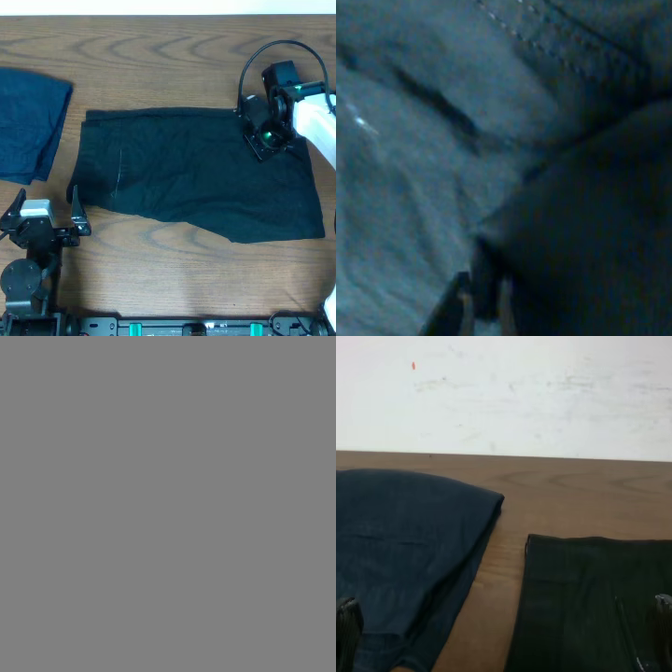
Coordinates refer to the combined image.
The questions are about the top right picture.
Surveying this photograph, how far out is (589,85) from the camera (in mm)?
90

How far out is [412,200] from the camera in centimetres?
11.1

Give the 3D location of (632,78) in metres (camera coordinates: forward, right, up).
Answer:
(0.088, 0.031, 0.022)

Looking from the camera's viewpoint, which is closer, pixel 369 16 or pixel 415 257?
pixel 369 16

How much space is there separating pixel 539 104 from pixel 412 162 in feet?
0.138

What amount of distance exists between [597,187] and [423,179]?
0.051m

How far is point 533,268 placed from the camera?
0.087 meters

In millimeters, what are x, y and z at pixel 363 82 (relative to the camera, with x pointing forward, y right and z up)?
(99, -40, 24)

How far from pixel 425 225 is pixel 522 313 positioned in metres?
0.054

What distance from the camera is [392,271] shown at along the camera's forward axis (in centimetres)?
11.9

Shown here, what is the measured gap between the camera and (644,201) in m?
0.091

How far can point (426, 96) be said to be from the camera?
0.097 m

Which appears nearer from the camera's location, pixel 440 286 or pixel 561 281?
pixel 561 281

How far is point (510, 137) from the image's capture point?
0.325 feet

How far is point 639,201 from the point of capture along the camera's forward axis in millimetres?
90
